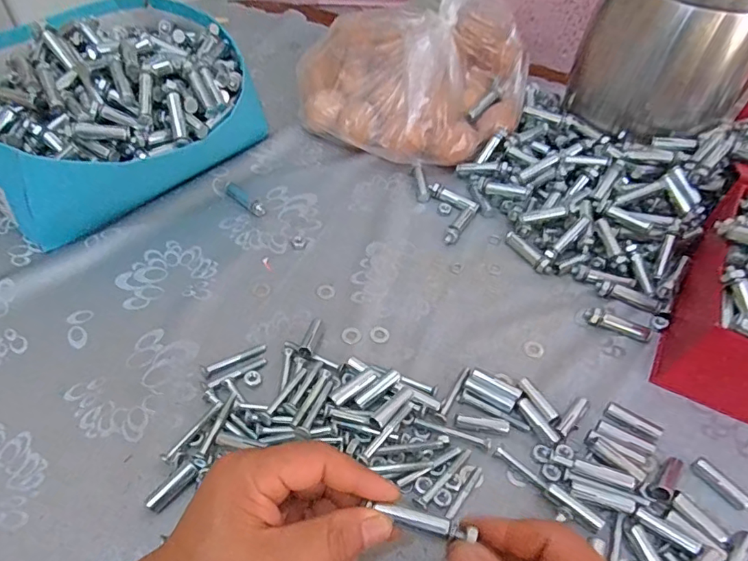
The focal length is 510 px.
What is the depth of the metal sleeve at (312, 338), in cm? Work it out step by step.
Opposite edges: (321, 319), (301, 356)
True size ≈ 3.5 cm
Size in the image = sqrt((321 - 301)^2 + (356 - 319)^2) = 42 px
Distance = focal length * true size / size in the image = 510 * 3.5 / 42 = 42.5 cm
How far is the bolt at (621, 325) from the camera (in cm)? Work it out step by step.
Opposite edges: (584, 313), (650, 335)
True size ≈ 6.0 cm
Size in the image = sqrt((650 - 584)^2 + (335 - 313)^2) = 70 px
Distance = focal length * true size / size in the image = 510 * 6.0 / 70 = 43.7 cm
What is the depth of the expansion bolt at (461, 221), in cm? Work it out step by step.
Opposite edges: (475, 203), (446, 245)
True size ≈ 5.0 cm
Size in the image = sqrt((475 - 446)^2 + (245 - 203)^2) = 51 px
Distance = focal length * true size / size in the image = 510 * 5.0 / 51 = 50.0 cm
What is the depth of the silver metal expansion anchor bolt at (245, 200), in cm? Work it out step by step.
Opposite edges: (225, 186), (264, 214)
True size ≈ 4.9 cm
Size in the image = sqrt((264 - 225)^2 + (214 - 186)^2) = 48 px
Distance = focal length * true size / size in the image = 510 * 4.9 / 48 = 52.1 cm
